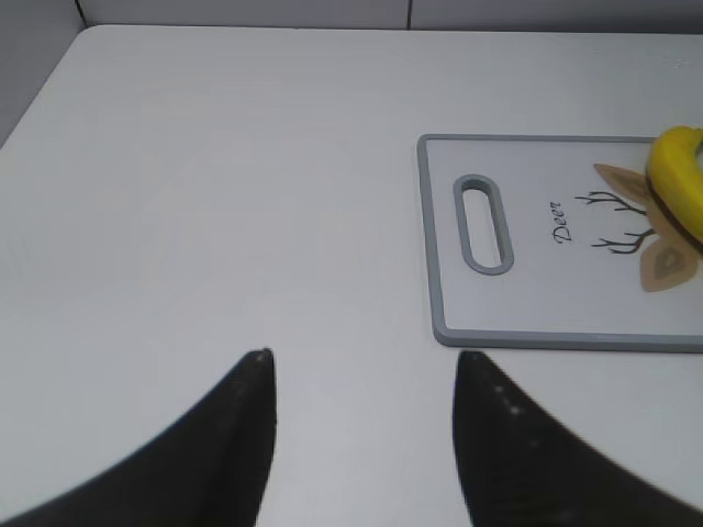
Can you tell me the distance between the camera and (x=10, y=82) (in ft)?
1.709

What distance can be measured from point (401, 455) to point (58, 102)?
0.485 m

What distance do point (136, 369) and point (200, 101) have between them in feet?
0.998

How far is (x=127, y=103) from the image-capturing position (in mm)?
557

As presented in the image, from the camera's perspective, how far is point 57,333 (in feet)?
1.259

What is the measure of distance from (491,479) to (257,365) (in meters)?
0.048

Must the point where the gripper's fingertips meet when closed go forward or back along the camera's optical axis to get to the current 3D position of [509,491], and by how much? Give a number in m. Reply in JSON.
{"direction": "back", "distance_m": 0.037}

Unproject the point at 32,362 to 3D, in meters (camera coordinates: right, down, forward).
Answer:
(-0.218, 0.079, 0.369)

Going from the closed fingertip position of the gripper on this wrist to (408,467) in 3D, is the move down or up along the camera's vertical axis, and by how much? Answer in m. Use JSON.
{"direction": "down", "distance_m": 0.101}

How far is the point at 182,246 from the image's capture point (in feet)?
1.430

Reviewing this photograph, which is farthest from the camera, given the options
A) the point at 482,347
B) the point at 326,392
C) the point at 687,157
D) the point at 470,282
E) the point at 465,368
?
the point at 687,157

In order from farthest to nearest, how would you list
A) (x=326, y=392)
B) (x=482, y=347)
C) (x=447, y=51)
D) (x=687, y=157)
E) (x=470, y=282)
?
(x=447, y=51), (x=687, y=157), (x=470, y=282), (x=482, y=347), (x=326, y=392)

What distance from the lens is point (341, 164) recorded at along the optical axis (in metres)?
0.501

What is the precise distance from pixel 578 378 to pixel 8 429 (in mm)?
369

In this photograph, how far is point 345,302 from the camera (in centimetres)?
40.3

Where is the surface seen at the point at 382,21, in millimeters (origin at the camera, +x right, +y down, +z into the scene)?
(34, -273, 656)

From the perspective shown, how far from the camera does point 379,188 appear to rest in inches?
18.93

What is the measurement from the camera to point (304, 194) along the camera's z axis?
1.558ft

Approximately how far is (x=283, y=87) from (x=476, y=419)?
528mm

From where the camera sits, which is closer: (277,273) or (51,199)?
(277,273)

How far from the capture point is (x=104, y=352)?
374 mm

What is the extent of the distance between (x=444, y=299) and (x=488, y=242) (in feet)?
0.241

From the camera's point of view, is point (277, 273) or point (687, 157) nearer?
point (277, 273)

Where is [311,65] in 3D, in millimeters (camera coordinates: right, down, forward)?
(-48, -204, 607)

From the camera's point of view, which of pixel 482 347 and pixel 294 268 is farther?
pixel 294 268

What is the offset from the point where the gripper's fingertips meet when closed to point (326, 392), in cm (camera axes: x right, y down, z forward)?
(-2.0, 6.4, 23.7)

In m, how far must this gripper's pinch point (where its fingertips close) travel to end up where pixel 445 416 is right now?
0.247
